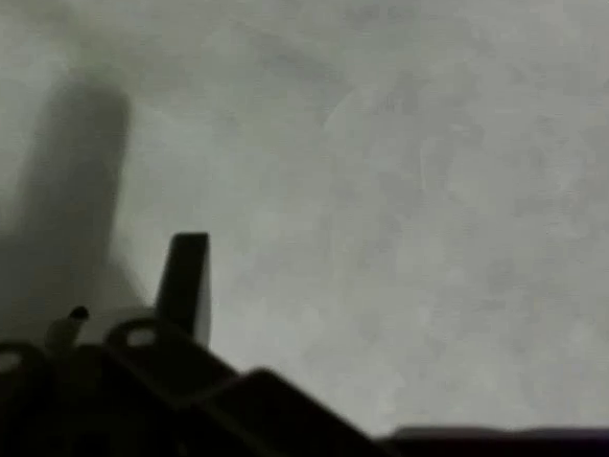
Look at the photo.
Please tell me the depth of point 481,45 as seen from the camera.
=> 484 mm
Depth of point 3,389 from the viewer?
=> 101 mm
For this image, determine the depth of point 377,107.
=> 473 mm
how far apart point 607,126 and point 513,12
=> 103 mm
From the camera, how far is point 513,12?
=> 486 mm
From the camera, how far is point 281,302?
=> 475 mm
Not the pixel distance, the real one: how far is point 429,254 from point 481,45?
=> 137 mm
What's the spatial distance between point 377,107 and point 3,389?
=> 394 mm
